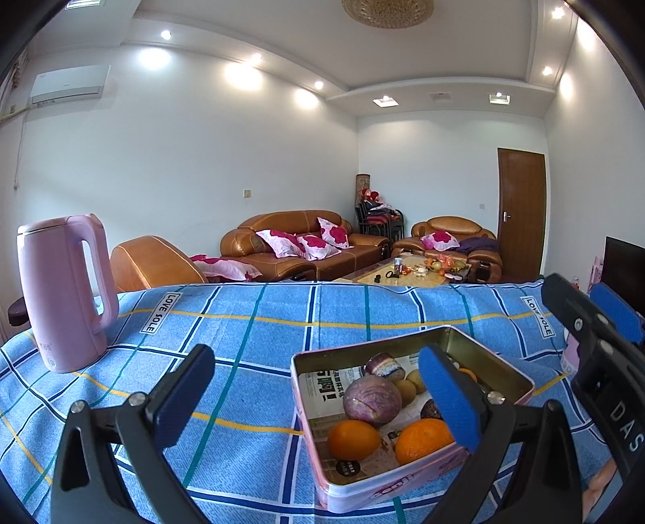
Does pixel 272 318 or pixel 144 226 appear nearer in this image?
pixel 272 318

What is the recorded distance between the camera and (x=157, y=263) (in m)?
0.968

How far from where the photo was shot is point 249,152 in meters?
2.532

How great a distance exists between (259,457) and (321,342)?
0.572ft

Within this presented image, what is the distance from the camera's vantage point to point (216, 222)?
7.821ft

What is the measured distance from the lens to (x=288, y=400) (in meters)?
0.229

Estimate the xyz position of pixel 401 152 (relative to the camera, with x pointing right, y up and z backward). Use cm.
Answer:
(152.6, 219.3, -381.3)

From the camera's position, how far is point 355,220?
14.070ft

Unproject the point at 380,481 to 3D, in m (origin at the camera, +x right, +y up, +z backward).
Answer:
(0.037, -0.117, -0.101)

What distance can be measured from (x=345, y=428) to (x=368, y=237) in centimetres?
345.1

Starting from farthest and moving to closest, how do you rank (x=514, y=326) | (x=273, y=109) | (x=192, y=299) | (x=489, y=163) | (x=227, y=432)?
(x=489, y=163) → (x=273, y=109) → (x=192, y=299) → (x=514, y=326) → (x=227, y=432)

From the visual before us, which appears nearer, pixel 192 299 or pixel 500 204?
pixel 192 299

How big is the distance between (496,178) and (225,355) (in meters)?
4.341

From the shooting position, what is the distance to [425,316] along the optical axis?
32.0 centimetres

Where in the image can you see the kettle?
[65, 294]

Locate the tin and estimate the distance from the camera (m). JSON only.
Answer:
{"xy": [407, 407], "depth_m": 0.207}

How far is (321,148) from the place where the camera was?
3.479m

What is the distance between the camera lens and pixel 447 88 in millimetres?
2411

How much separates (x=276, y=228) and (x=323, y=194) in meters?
1.381
